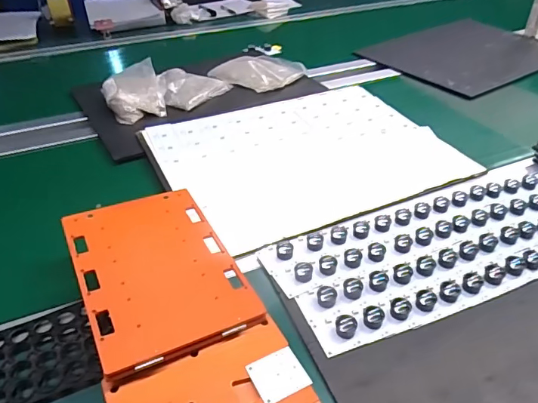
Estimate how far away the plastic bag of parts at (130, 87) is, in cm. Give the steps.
Opposite edges: (142, 60), (164, 117)
Physical span ≈ 12.4 cm
Apparent span = √((164 - 142)² + (117 - 60)²) = 61 px
Focal length ≈ 450 px
Distance from the camera = focal length × physical span / apparent span = 450 × 12.4 / 61 = 91.5 cm
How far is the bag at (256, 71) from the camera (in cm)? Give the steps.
Opposite edges: (207, 74), (306, 73)
Physical span ≈ 22.6 cm
Apparent span = √((306 - 207)² + (74 - 73)²) = 99 px
Distance from the camera = focal length × physical span / apparent span = 450 × 22.6 / 99 = 102.7 cm
